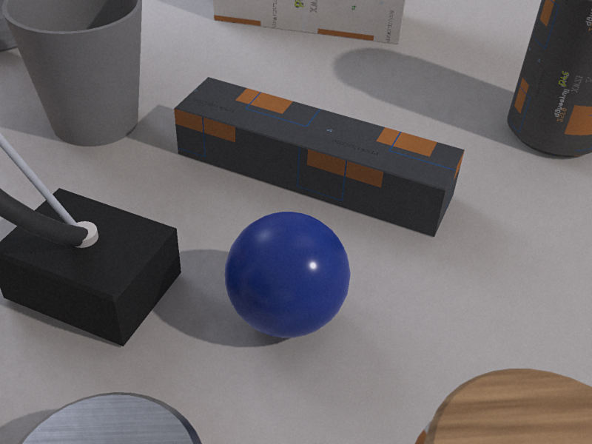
Straight-line distance, the cup at <82, 64> to the box at <320, 154>: 6.4 in.
In the real scene, the point at <456, 398> and the ball at <287, 274> are separated by 5.8 in, point to point.
By my estimate, the ball at <287, 274> is 13.2 in from the camera.
Subtracting the depth of the point at <493, 386> from that of the cup at <82, 64> gives 9.6 in.
From the lens, the box at <320, 154> is about 17.4 in away.
The point at <456, 398> has a depth from the camera of 7.8 in.
Relative to the camera, the point at <75, 269> sits at a depth of 14.1 in.
